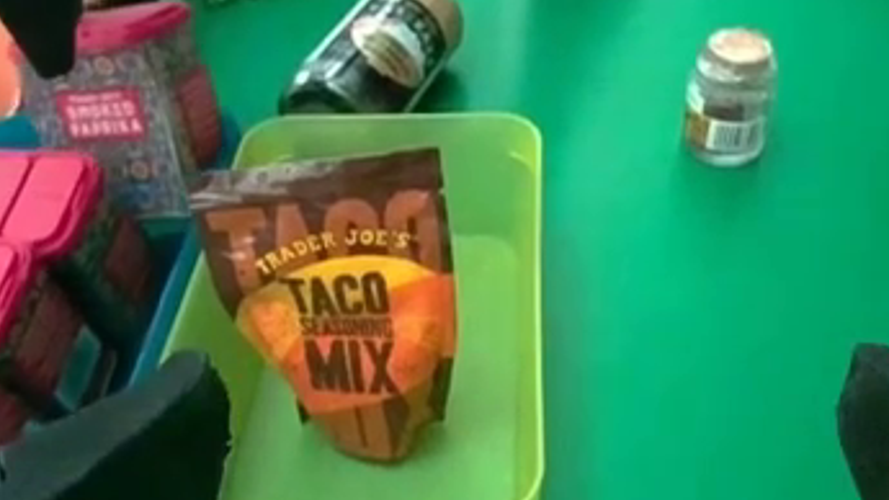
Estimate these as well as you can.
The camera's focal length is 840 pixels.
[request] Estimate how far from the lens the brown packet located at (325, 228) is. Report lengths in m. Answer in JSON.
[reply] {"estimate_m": 0.259}
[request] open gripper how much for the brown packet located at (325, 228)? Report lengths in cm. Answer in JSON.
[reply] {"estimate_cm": 7.4}
